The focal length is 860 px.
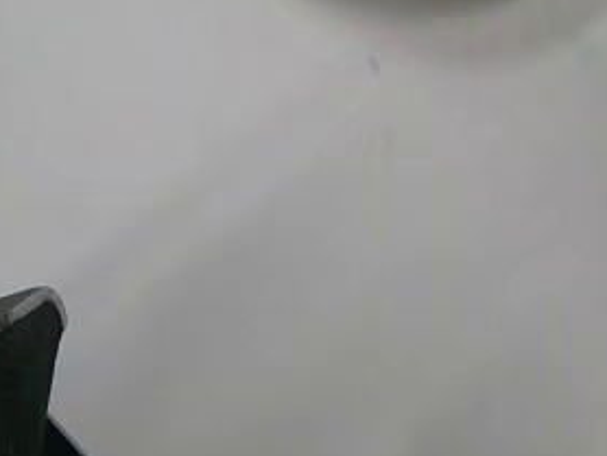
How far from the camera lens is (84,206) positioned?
0.545 ft

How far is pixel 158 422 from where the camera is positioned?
0.149 m

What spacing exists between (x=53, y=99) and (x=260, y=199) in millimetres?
48

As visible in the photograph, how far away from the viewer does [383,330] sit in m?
0.160

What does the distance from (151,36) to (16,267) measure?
0.059m

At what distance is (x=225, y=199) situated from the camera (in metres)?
0.170

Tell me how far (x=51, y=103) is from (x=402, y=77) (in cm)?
7.4

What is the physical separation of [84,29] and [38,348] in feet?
0.354

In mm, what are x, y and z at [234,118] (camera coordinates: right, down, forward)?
(-15, -22, 178)

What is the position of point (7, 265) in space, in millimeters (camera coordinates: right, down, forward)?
(-56, 7, 159)

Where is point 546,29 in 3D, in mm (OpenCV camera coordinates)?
(55, -44, 194)

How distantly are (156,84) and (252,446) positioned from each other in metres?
0.079

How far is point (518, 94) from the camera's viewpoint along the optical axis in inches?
7.35

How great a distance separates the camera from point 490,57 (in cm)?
19.0

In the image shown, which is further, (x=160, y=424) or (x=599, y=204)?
(x=599, y=204)

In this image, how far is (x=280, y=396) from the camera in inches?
6.01

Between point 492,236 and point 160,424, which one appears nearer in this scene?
point 160,424

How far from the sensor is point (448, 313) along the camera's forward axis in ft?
0.533

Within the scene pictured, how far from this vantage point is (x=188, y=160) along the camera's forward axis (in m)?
0.173

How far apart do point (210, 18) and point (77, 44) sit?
29 mm
